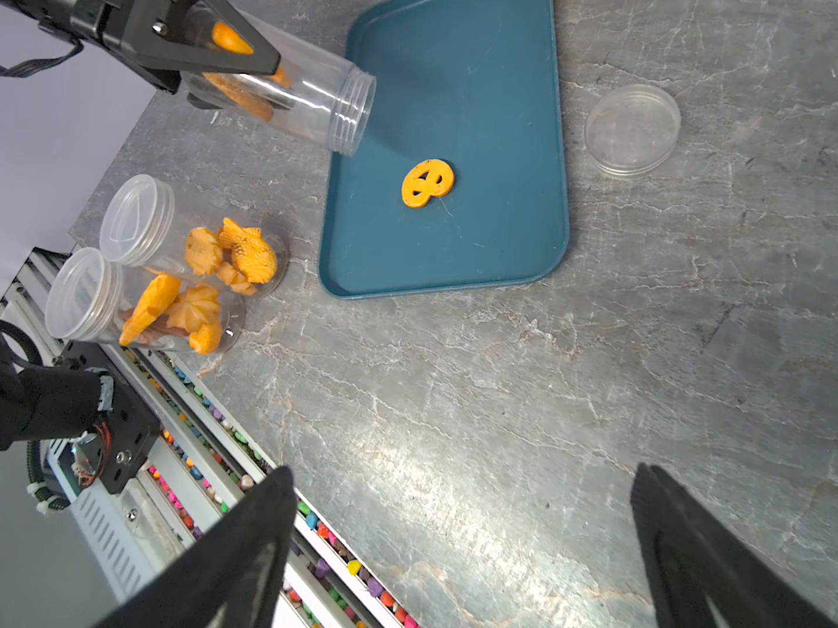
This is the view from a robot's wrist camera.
Input: If I stand where the camera is, which way do I move my hand to go from the jar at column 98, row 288 to the lid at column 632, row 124, right or left?
A. left
B. right
Output: B
Input: From the camera's view, which side of the jar should you push, right or left, to slide it away from the lid?
A. left
B. right
Output: B
